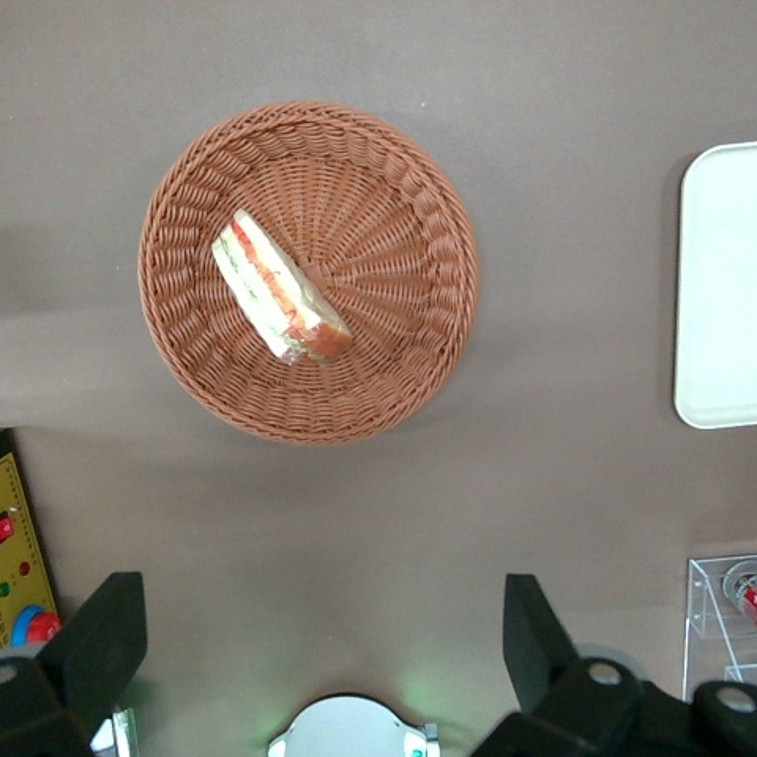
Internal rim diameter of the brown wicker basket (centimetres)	27.7
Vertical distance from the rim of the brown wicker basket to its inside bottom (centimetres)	4.5
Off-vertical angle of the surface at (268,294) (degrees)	48
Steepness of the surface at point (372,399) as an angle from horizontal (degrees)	44
